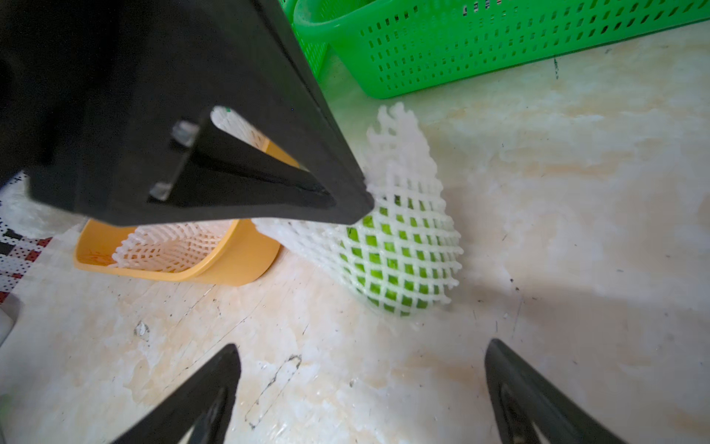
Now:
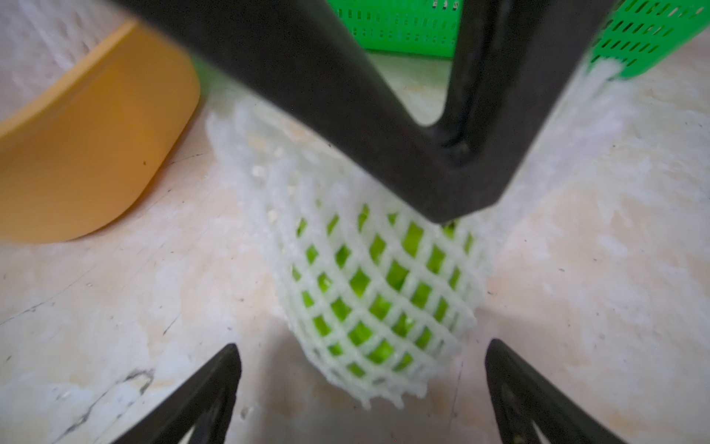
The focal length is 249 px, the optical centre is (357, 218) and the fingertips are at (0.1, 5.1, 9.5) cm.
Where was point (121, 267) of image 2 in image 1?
[276, 294]
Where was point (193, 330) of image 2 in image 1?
[317, 332]
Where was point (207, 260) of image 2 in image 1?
[319, 286]
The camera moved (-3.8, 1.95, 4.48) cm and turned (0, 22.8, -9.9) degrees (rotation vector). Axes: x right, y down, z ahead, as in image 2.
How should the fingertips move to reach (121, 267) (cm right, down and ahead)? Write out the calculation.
In image 1: (276, 294)
Lens distortion: small, but non-square pixels can throw off triangulation
Estimated depth ~ 13.0 cm
Right of the camera ~ -12.4 cm
Down from the camera ~ 2.4 cm
Offset = (right, down, depth) - fingertips = (-12.4, 2.4, 13.0) - (0.1, 5.1, 9.5) = (-12.5, -2.7, 3.5) cm
Is that point where the fingertips would close? no
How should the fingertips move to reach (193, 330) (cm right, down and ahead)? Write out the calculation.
In image 1: (317, 332)
Lens distortion: small, but non-square pixels can throw off triangulation
Estimated depth ~ 11.7 cm
Right of the camera ~ -7.7 cm
Down from the camera ~ 4.9 cm
Offset = (right, down, depth) - fingertips = (-7.7, 4.9, 11.7) - (0.1, 5.1, 9.5) = (-7.8, -0.2, 2.2) cm
Is that point where the fingertips would close? no
